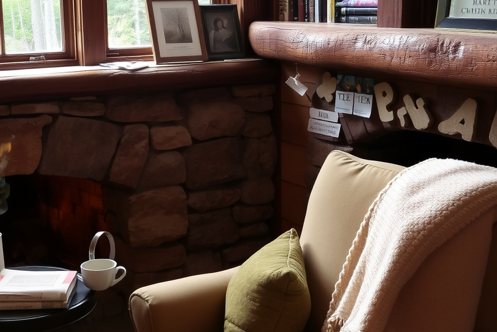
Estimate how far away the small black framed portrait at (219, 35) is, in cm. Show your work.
Edge pixels: (217, 4), (226, 59)
True size ≈ 24.6 cm
Apparent size = √((226 − 217)² + (59 − 4)²) = 56 px
Focal length ≈ 700 px
Depth = focal length × true size ÷ apparent size = 700 × 24.6 ÷ 56 = 307.5 cm
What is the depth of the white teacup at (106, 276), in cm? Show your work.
Edge pixels: (81, 273), (126, 273)
True size ≈ 13.7 cm
Apparent size = 126 − 81 = 45 px
Depth = focal length × true size ÷ apparent size = 700 × 13.7 ÷ 45 = 213.1 cm
